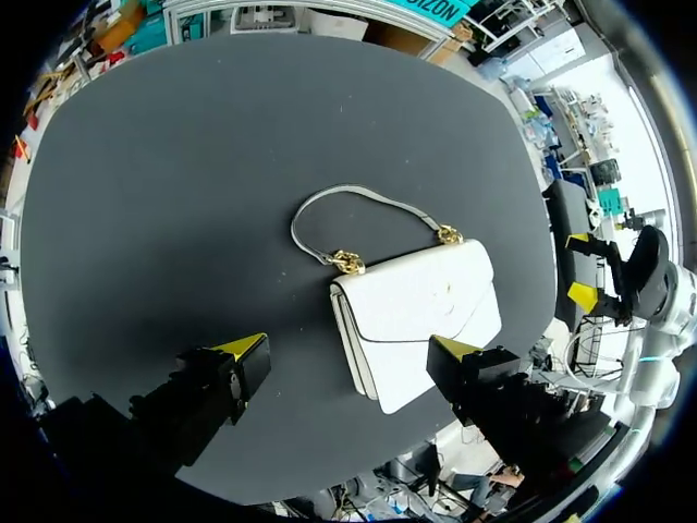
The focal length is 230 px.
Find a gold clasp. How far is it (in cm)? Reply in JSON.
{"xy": [346, 262], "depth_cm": 22.0}
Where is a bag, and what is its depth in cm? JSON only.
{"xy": [403, 300], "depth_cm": 19.8}
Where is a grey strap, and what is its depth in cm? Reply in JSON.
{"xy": [325, 258], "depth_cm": 22.2}
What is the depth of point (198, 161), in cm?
18.7
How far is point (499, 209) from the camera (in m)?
0.362
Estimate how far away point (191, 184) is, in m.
0.184
